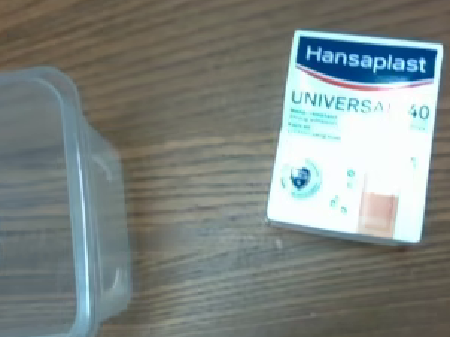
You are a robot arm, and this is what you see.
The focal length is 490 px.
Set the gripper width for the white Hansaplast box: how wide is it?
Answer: 0.078 m
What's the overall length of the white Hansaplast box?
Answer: 0.110 m
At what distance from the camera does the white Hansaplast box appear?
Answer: 0.259 m
